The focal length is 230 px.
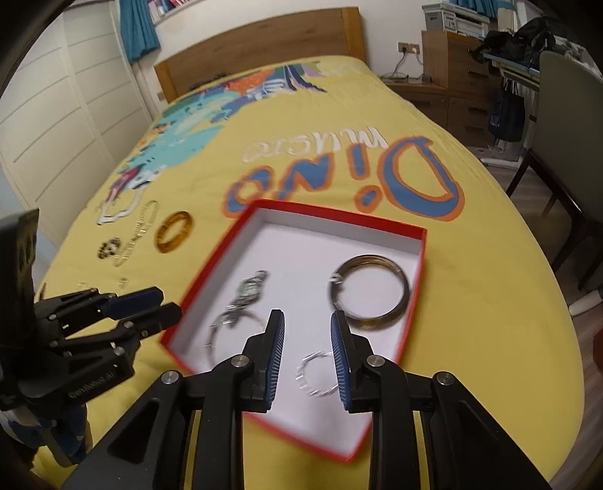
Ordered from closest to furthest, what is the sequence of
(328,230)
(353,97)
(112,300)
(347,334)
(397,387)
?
1. (397,387)
2. (347,334)
3. (112,300)
4. (328,230)
5. (353,97)

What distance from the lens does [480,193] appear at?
0.270m

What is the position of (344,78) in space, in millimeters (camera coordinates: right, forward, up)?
(175, 836, 834)

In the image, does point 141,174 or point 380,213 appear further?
point 141,174

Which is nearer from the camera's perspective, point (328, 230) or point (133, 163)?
point (328, 230)

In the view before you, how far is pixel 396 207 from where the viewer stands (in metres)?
0.262

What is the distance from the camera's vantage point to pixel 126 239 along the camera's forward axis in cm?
35.9

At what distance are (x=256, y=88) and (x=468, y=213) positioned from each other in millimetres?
1186

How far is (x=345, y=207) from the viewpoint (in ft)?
0.910

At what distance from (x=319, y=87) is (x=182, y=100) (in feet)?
3.263

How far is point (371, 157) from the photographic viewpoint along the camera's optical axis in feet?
1.112

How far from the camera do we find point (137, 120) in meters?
1.289

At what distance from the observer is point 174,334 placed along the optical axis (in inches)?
7.97

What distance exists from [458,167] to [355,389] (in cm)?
39.6

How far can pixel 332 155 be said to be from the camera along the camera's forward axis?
35.9 centimetres

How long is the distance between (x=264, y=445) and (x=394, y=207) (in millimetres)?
283

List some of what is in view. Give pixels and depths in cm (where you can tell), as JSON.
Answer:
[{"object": "small twisted silver bracelet", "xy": [302, 371]}, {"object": "red box", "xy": [339, 216], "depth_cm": 23.7}, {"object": "silver watch", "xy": [251, 290], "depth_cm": 24.1}, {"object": "dark brown bangle", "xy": [371, 323]}, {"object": "amber bangle", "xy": [166, 245]}]

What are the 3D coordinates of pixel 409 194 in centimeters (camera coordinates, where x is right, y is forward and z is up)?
(13.2, 27.4, 8.2)
